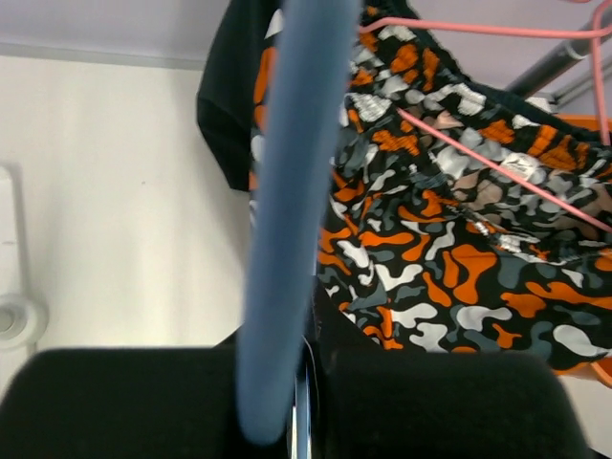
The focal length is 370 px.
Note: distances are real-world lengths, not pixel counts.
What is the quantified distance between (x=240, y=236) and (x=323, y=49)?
0.49 meters

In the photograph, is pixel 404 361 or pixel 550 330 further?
pixel 550 330

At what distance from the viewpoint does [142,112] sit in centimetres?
52.9

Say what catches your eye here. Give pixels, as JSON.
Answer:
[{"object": "blue hanger", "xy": [292, 191]}]

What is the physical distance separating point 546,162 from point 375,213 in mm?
166

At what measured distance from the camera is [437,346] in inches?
17.22

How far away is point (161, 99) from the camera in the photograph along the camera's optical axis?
543 mm

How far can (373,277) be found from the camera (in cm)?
39.2

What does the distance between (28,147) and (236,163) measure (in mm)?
262

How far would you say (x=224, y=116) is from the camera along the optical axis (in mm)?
482

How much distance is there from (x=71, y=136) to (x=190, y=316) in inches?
11.30

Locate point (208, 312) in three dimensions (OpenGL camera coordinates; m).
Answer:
(-0.128, -0.103, -0.484)

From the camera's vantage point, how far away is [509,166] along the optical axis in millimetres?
306

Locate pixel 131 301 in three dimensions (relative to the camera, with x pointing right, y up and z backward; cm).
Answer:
(-21.8, -8.5, -45.9)

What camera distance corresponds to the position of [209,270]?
499 mm

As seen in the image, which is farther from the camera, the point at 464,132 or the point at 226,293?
the point at 226,293

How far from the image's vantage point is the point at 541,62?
319 mm

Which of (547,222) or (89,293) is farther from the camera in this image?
(89,293)
